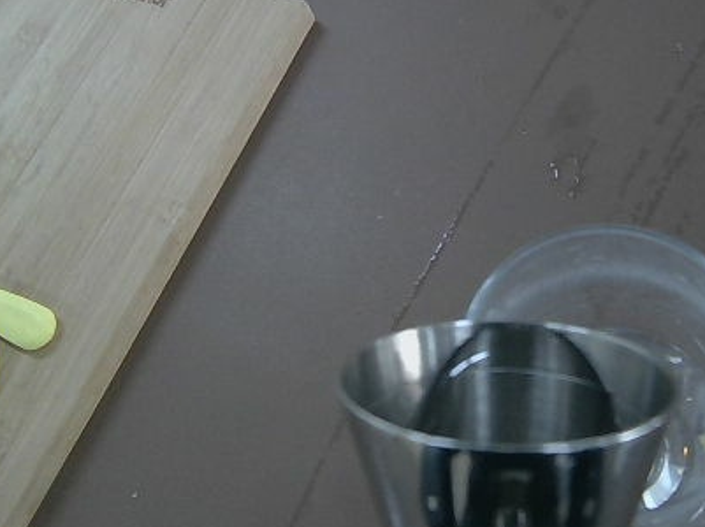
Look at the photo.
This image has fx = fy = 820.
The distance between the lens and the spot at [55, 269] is 17.3 inches.
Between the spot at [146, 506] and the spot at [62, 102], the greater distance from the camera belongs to the spot at [62, 102].
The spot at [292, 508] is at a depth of 14.7 inches.
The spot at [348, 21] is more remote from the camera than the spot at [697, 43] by 2.7 inches.
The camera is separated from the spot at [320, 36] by 18.5 inches.
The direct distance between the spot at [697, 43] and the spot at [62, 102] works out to 13.9 inches.
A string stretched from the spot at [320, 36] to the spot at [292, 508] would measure 10.2 inches.
